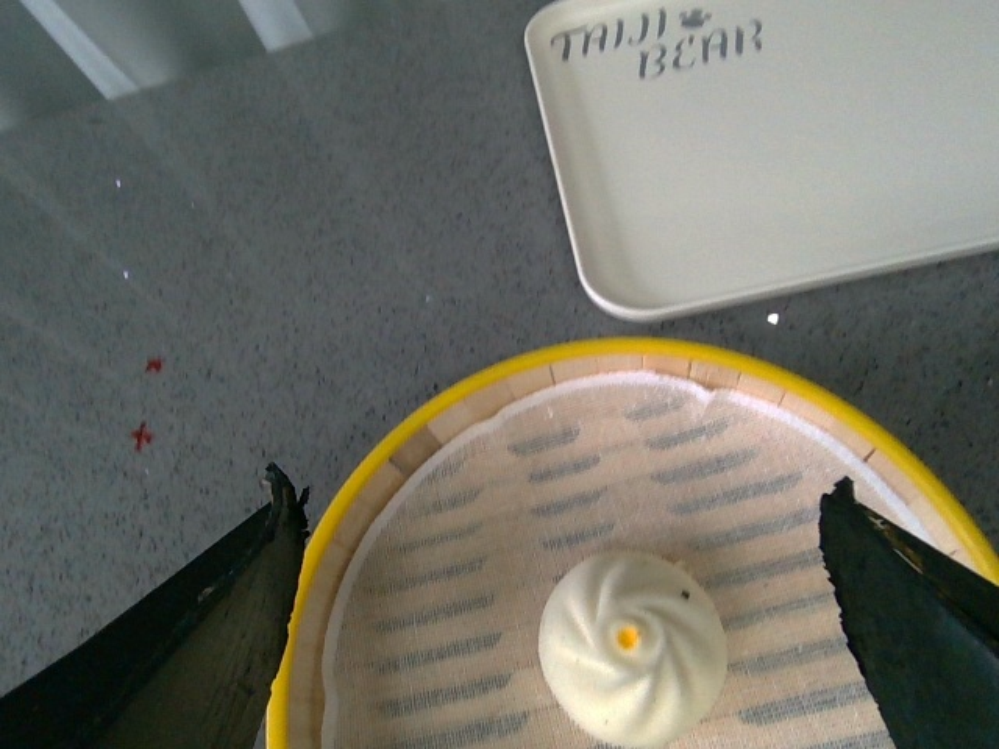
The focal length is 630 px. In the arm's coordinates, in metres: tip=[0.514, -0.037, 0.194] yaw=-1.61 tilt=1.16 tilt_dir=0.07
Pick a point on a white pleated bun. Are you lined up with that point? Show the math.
White pleated bun: pixel (634, 646)
Spot straight below the gripper: (602, 653)
Gap right in the picture ≈ 0.010 m
Gap up in the picture ≈ 0.001 m
Picture right, in the arm's axes = (cos(yaw), sin(yaw)) = (cos(-1.61), sin(-1.61)) = (-0.039, -0.999)
Picture up, in the arm's axes = (-sin(yaw), cos(yaw)) = (0.999, -0.039)
Move = gap right · picture right + gap up · picture up = 0.010 · (-0.039, -0.999) + 0.001 · (0.999, -0.039) = (0.001, -0.010) m
Goal = tip + move = (0.514, -0.037) + (0.001, -0.010) = (0.515, -0.047) m
Distance to move = √(0.001² + (-0.010)²) = 0.010 m
Lined up (within 0.02 m)? 0.010 < 0.02, so yes
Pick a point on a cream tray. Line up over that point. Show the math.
Cream tray: pixel (781, 158)
Spot straight below the gripper: (602, 653)
Gap right in the picture ≈ 0.118 m
Gap up in the picture ≈ 0.259 m
Picture right, in the arm's axes = (cos(yaw), sin(yaw)) = (cos(-1.61), sin(-1.61)) = (-0.039, -0.999)
Picture up, in the arm's axes = (-sin(yaw), cos(yaw)) = (0.999, -0.039)
Move = gap right · picture right + gap up · picture up = 0.118 · (-0.039, -0.999) + 0.259 · (0.999, -0.039) = (0.254, -0.128) m
Goal = tip + move = (0.514, -0.037) + (0.254, -0.128) = (0.768, -0.165) m
Distance to move = √(0.254² + (-0.128)²) = 0.284 m
Lined up before the move (within 0.02 m)? 0.284 ≥ 0.02, so no
